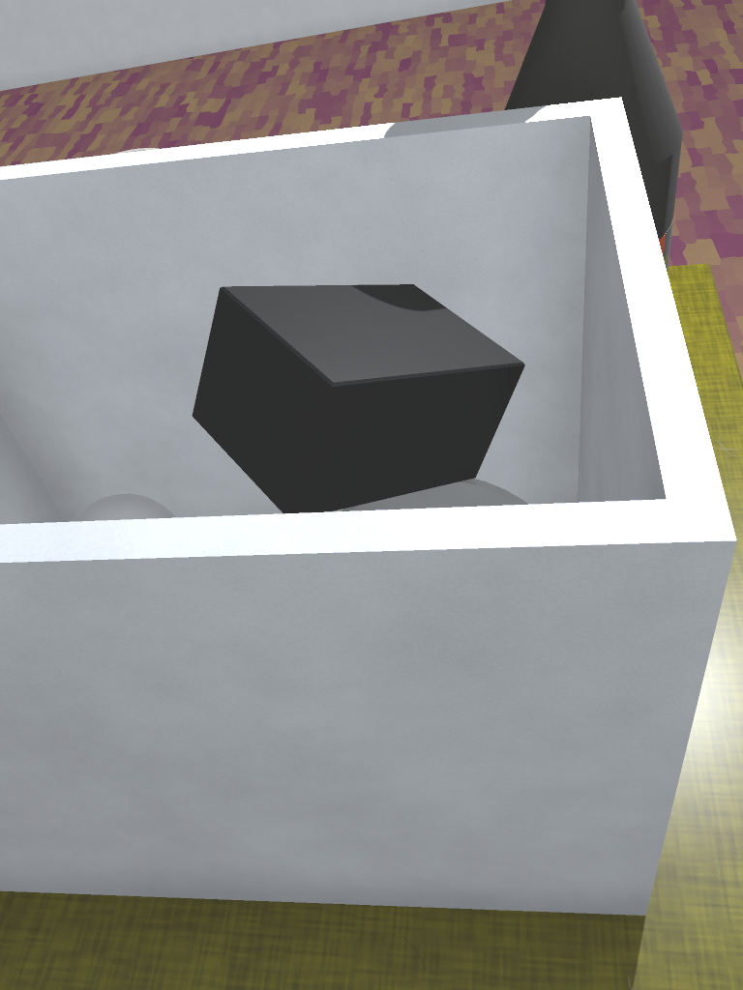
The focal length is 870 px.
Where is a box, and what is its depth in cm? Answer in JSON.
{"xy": [349, 392], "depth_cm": 24.4}
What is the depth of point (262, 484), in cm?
27.1
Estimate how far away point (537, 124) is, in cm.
30.0
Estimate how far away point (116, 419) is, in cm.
42.1
